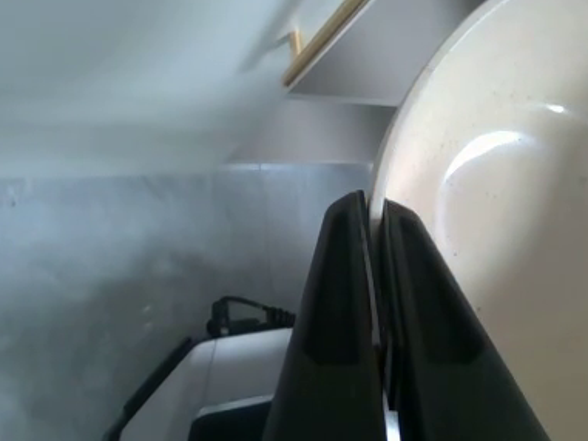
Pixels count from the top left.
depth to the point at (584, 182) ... 16.4 centimeters.
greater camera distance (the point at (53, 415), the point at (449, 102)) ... The point at (53, 415).
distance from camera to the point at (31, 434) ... 79.4 centimeters.
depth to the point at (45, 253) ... 82.5 centimeters.
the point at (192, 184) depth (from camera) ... 92.9 centimeters.
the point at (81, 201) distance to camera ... 85.4 centimeters.
